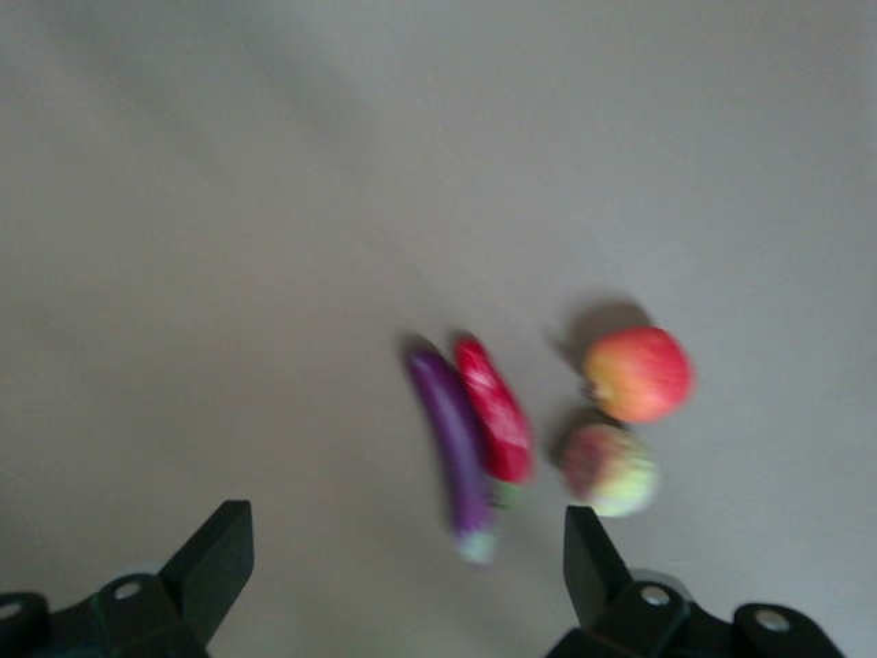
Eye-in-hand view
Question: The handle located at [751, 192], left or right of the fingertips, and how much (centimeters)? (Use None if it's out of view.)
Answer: None

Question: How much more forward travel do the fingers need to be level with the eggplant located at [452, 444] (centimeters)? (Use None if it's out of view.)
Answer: around 30.0 cm

